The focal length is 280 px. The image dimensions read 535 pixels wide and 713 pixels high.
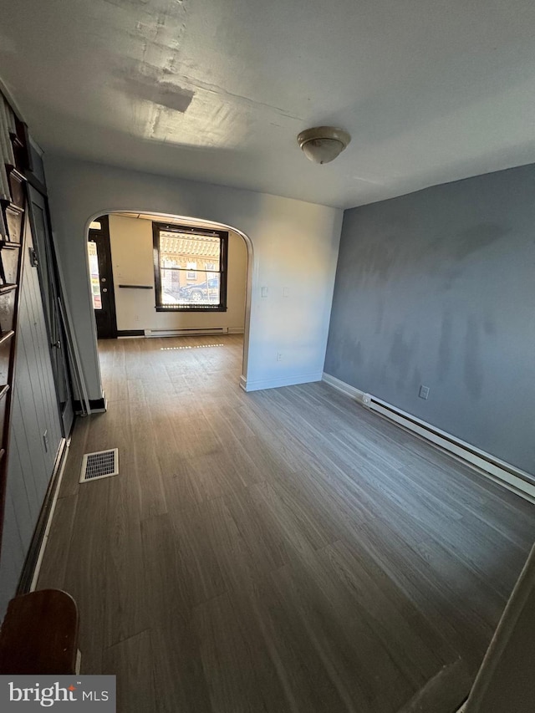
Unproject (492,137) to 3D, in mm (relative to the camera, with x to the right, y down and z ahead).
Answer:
(1321, -1284, 1614)

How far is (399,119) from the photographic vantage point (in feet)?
4.85

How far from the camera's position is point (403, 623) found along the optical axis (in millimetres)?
1266

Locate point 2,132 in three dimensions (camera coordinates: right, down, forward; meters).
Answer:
(-1.37, -1.16, 1.42)

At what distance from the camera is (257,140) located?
1792mm

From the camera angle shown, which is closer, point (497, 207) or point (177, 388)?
point (497, 207)

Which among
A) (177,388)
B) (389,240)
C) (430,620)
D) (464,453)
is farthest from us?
(177,388)

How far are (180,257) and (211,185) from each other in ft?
10.7

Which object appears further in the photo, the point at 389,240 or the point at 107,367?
the point at 107,367

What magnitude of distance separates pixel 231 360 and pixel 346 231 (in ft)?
8.66

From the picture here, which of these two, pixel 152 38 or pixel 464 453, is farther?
pixel 464 453

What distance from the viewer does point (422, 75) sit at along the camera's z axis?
117 cm

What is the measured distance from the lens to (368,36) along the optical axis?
100 centimetres

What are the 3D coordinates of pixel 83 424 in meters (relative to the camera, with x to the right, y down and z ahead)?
(-1.77, 0.65, 2.64)

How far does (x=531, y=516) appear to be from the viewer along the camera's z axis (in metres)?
1.90

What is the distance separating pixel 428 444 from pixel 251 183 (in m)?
3.06

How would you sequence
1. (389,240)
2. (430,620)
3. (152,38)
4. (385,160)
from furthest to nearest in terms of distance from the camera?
(389,240) → (385,160) → (430,620) → (152,38)

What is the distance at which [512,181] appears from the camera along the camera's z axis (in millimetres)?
2004

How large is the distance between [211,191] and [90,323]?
1.77 metres

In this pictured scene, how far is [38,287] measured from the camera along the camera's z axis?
2002 mm

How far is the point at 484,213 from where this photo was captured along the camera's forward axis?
7.13 feet

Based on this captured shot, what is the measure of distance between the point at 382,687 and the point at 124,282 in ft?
20.0

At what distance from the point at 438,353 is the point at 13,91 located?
3.40m
